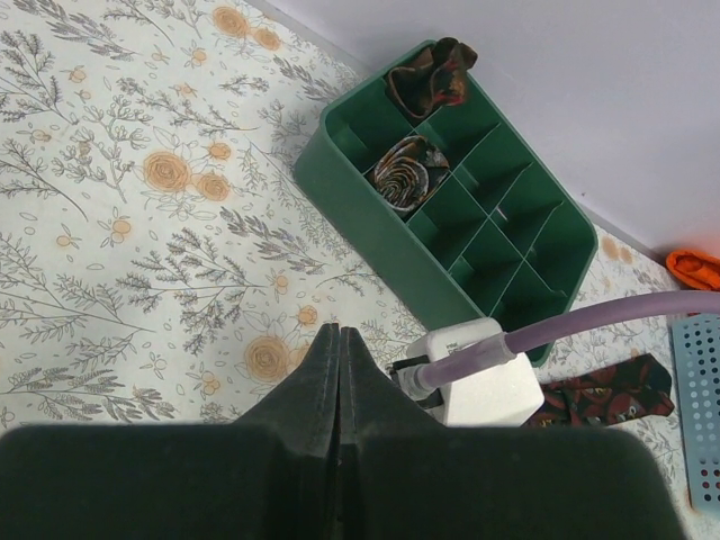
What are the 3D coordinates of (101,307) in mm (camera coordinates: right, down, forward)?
(-190, 28, 349)

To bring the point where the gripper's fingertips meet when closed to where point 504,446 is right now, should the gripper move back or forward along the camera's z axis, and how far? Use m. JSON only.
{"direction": "back", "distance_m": 0.115}

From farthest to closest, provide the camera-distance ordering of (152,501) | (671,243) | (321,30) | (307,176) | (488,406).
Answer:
1. (671,243)
2. (321,30)
3. (307,176)
4. (488,406)
5. (152,501)

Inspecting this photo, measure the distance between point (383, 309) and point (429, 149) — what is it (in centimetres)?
16.7

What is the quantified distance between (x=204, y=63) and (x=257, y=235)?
185 millimetres

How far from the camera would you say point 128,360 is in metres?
0.35

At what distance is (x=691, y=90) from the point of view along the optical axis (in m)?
0.56

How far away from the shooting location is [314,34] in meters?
0.56

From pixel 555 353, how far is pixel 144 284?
0.47 meters

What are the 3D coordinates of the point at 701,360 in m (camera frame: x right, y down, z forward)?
(0.485, 0.129, 0.689)

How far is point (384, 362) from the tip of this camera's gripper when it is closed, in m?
0.32

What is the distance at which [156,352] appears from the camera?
35.8cm

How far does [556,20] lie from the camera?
51.6cm

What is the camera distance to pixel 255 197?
1.471 feet

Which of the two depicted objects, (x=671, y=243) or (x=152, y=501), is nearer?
(x=152, y=501)

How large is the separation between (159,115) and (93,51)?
0.249 feet

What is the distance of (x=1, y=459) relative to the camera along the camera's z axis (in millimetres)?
32

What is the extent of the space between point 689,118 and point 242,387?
1.984 ft

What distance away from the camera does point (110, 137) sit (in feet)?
1.30

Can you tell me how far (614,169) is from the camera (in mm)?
689

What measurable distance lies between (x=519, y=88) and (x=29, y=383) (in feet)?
1.93

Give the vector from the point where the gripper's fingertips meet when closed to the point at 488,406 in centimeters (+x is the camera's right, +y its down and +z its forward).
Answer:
(5.9, 3.7, 5.3)

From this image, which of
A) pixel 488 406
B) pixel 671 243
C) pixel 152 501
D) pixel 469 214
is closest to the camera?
pixel 152 501

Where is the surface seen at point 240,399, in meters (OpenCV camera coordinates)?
(-0.095, 0.103, 0.378)

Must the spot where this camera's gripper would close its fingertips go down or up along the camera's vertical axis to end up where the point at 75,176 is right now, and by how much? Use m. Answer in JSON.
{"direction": "up", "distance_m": 0.094}

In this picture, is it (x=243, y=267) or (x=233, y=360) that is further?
(x=243, y=267)

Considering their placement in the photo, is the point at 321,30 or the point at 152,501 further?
the point at 321,30
